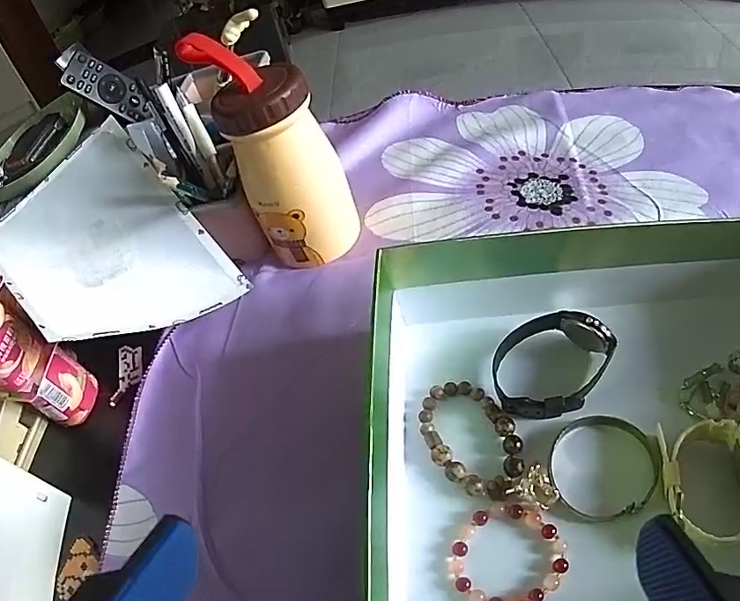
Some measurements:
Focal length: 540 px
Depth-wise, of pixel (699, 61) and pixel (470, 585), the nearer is pixel (470, 585).
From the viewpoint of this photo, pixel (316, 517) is 28.2 cm away.
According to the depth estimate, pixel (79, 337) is 27.3 cm from the camera.
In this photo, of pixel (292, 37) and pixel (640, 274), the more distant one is pixel (292, 37).
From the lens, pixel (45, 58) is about 206.6 cm away.
